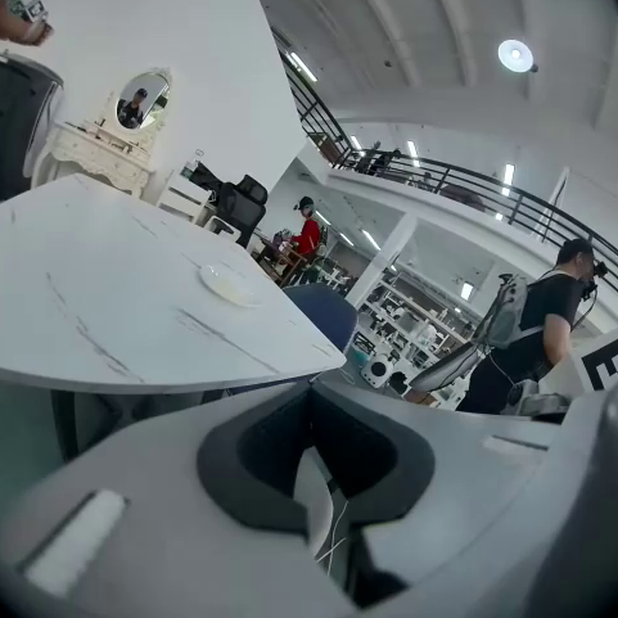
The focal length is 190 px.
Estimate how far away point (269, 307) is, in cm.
43.8
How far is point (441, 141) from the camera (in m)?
3.565
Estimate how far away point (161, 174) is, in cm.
134.3
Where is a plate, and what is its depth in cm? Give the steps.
Location: (222, 280)
Opposite edges: (202, 267), (259, 305)
Apparent size = √((259 − 202)² + (305 − 267)²) = 69 px
True size ≈ 15.0 cm
Distance from the camera = focal length × true size ÷ apparent size = 190 × 15.0 ÷ 69 = 41.3 cm
